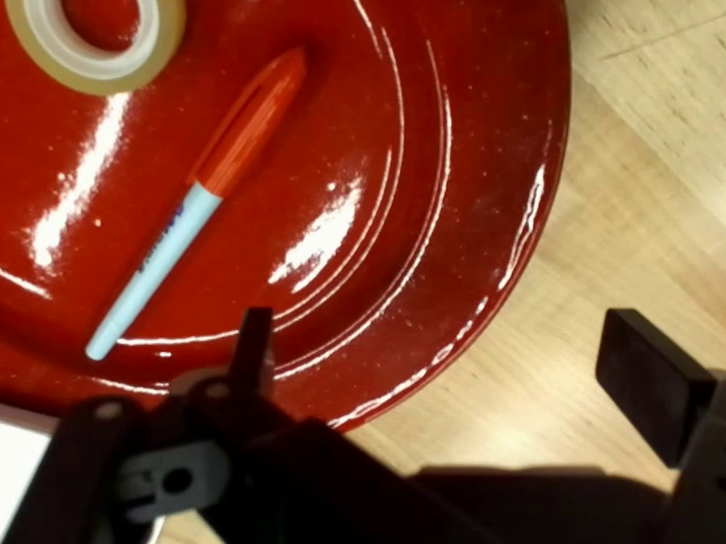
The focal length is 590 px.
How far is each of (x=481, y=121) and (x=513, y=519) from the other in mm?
129

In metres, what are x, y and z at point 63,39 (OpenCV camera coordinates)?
(-0.083, -0.065, 0.161)

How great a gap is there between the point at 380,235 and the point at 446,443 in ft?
0.396

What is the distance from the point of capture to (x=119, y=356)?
226 mm

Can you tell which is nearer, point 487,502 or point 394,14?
point 487,502

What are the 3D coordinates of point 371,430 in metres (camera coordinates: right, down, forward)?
(0.004, 0.072, 0.274)

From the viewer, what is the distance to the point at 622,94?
19.4 cm

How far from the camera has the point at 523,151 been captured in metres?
0.188

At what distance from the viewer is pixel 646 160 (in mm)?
208

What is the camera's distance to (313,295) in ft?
0.727

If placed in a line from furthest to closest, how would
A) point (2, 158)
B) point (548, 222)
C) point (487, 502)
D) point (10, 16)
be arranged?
point (548, 222)
point (2, 158)
point (10, 16)
point (487, 502)

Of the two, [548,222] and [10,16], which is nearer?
[10,16]

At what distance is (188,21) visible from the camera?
0.554ft

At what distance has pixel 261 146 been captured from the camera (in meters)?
0.182

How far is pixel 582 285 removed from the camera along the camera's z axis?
9.28 inches

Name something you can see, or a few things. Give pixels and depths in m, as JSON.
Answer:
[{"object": "marker", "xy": [190, 208], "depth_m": 0.190}, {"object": "red plate", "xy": [482, 135], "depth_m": 0.188}]

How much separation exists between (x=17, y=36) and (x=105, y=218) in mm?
64
